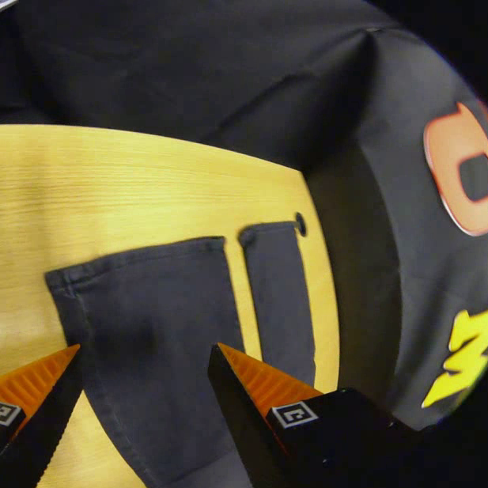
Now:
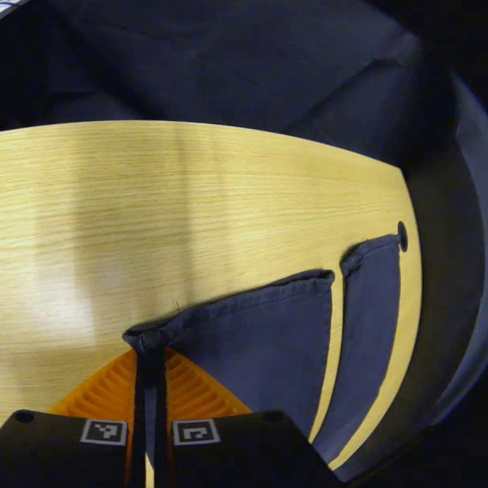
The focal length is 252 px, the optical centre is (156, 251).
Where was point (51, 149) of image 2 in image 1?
[12, 142]
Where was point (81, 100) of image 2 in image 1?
[13, 114]
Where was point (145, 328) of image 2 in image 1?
[83, 276]
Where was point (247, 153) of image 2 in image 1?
[156, 152]
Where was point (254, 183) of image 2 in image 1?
[161, 173]
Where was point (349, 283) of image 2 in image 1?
[248, 254]
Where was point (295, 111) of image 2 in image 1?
[206, 126]
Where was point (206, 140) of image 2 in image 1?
[125, 142]
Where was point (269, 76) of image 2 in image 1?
[185, 95]
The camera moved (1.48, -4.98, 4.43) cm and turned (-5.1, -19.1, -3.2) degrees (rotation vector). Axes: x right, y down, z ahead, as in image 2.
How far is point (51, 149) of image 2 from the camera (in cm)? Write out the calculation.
Same point in image 1: (12, 142)
Lens distortion: too large to triangulate
Depth: about 14.6 cm
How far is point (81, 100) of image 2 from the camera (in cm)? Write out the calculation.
Same point in image 1: (13, 114)
Lens distortion: too large to triangulate
Depth: about 63.7 cm
